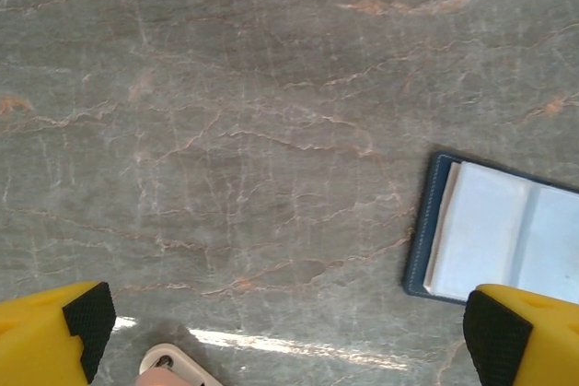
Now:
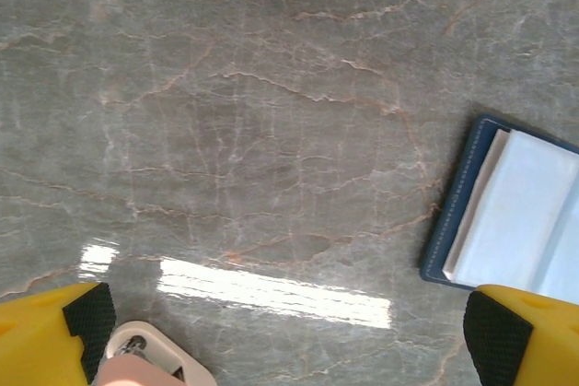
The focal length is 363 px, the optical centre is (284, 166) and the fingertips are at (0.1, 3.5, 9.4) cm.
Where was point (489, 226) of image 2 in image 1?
[456, 244]
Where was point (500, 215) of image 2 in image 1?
[465, 233]
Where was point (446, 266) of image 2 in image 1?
[426, 281]
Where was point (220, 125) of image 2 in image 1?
[229, 173]
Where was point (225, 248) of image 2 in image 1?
[237, 275]
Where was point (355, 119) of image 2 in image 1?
[337, 162]
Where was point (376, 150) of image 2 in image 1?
[356, 186]
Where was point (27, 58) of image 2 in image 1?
[81, 131]
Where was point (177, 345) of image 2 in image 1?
[199, 364]
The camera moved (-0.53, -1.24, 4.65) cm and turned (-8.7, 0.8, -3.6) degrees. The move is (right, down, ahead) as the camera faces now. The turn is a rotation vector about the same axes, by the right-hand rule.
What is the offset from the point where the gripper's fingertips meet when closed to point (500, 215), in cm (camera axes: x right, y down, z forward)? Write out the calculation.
Same point in image 1: (465, 233)
Lens distortion: small
Without the rotation = (465, 233) rotated by (8.7, -0.8, 3.6) degrees = (453, 188)
Parallax in x = 453 - 500 = -47 px
Pixels from centre = 453 - 284 = 169 px
Depth = (focal length · move right - pixels from centre · move ahead) / parallax = (363 · (-0.53) - 169 · 4.65) / (-47) = (-192.39 - 785.85) / (-47) = -978.24 / (-47) = 20.8 cm
Right of the camera = (x - centre x) · depth / focal length = (500 - 284) · 20.8 / 363 = 12.4 cm
Down from the camera = (y - centre y) · depth / focal length = (215 - 166) · 20.8 / 363 = 2.8 cm
From the fingertips = (right, down, depth) - fingertips = (12.4, 2.8, 20.8) - (0.1, 3.5, 9.4) = (12.3, -0.7, 11.4) cm
Between the fingers? no
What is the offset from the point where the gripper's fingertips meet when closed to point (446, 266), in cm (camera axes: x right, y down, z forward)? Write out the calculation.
Same point in image 1: (426, 281)
Lens distortion: small
Without the rotation = (426, 281) rotated by (8.7, -0.8, 3.6) degrees = (410, 230)
Parallax in x = 410 - 446 = -36 px
Pixels from centre = 410 - 284 = 126 px
Depth = (focal length · move right - pixels from centre · move ahead) / parallax = (363 · (-0.53) - 126 · 4.65) / (-36) = (-192.39 - 585.9) / (-36) = -778.29 / (-36) = 21.6 cm
Right of the camera = (x - centre x) · depth / focal length = (446 - 284) · 21.6 / 363 = 9.6 cm
Down from the camera = (y - centre y) · depth / focal length = (266 - 166) · 21.6 / 363 = 6.0 cm
From the fingertips = (right, down, depth) - fingertips = (9.6, 6.0, 21.6) - (0.1, 3.5, 9.4) = (9.5, 2.5, 12.2) cm
Between the fingers? no
